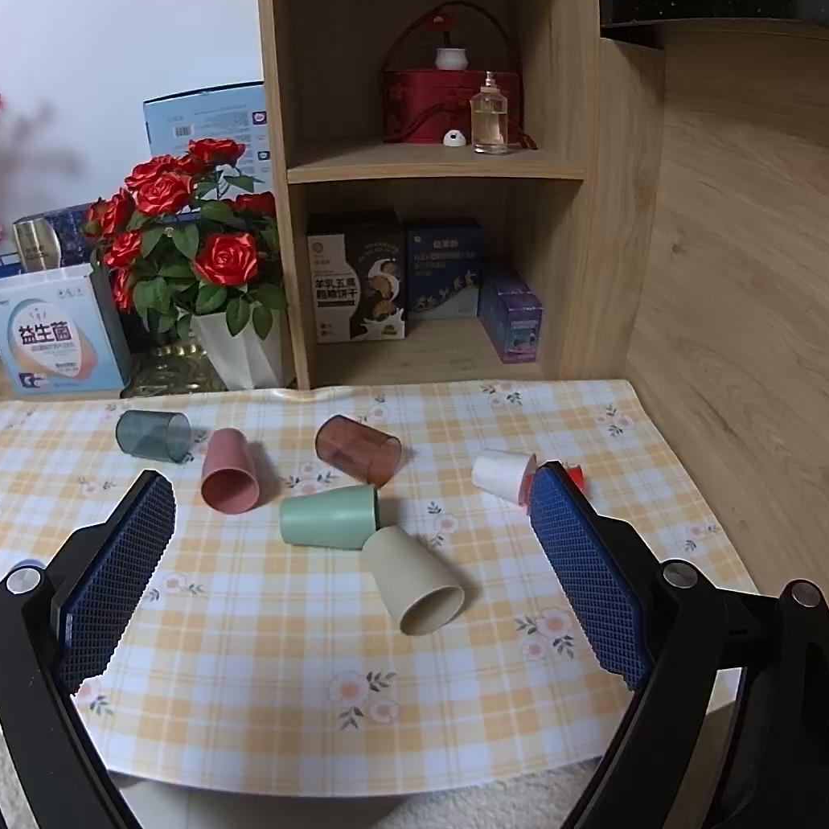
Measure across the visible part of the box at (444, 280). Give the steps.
Real size ≈ 19.6 cm
Endpoints: (444, 219), (444, 318)
Size in pixels = 318 − 219 = 99 px
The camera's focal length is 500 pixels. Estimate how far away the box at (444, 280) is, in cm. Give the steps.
Depth = focal length × real size ÷ size in pixels = 500 × 19.6 ÷ 99 = 99.0 cm
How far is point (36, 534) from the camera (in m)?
0.51
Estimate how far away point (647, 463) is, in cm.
56.6
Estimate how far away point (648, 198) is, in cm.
58.7
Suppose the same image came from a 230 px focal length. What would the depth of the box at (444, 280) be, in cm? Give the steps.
Depth = focal length × real size ÷ size in pixels = 230 × 19.6 ÷ 99 = 45.5 cm
